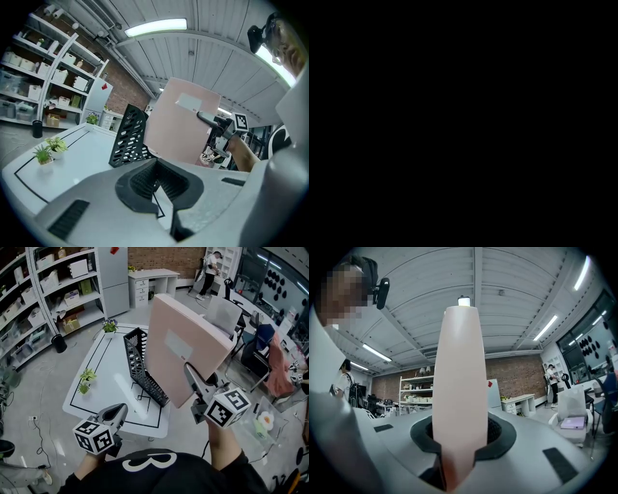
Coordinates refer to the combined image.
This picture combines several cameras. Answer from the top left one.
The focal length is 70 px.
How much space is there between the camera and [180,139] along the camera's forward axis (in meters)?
0.248

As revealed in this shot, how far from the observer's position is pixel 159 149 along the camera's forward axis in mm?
259

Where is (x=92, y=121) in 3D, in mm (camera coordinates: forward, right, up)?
(486, -519, 11)

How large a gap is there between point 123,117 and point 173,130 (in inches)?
8.29

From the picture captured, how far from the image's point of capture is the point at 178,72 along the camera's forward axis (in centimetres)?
224.1

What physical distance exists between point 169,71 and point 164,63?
1.197 ft

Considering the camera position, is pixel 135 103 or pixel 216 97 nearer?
pixel 216 97

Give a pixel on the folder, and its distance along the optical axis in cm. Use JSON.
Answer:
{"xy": [178, 125], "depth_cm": 26.0}

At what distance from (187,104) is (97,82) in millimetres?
2190

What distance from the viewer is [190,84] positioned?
10.97 inches

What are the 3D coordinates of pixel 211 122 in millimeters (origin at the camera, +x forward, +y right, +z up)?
(211, 190, 1)

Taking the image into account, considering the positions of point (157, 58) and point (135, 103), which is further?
point (135, 103)

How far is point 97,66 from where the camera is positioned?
4.772 ft

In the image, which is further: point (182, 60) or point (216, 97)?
point (182, 60)

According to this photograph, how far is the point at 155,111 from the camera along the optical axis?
29.2cm

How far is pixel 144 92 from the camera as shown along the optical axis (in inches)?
173.70

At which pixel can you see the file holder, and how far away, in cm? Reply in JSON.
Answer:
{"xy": [128, 137], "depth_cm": 29.4}

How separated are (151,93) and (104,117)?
10.035 ft

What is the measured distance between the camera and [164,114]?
281 millimetres
